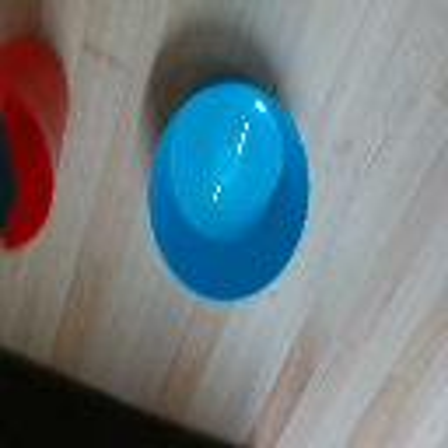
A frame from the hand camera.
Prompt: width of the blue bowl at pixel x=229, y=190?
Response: It's about 0.116 metres across.

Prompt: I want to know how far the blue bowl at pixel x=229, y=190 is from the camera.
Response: The camera is 0.349 metres from the blue bowl at pixel x=229, y=190.

